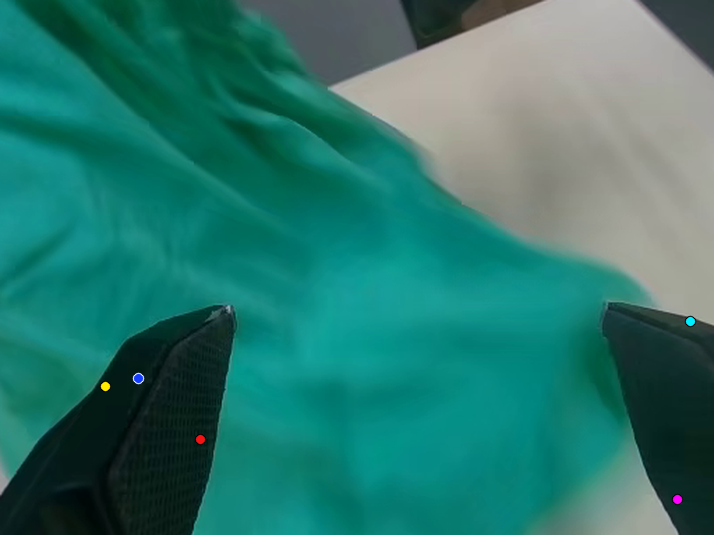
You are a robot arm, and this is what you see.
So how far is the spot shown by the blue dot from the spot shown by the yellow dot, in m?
Approx. 0.004 metres
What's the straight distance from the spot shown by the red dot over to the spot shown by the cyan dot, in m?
Approx. 0.078 metres
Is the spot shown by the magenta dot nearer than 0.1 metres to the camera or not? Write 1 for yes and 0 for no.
1
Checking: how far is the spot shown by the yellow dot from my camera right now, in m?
Approx. 0.069 metres
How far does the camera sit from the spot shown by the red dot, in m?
Approx. 0.085 metres
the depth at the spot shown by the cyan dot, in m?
Approx. 0.082 metres
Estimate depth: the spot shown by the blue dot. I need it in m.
Approx. 0.070 metres
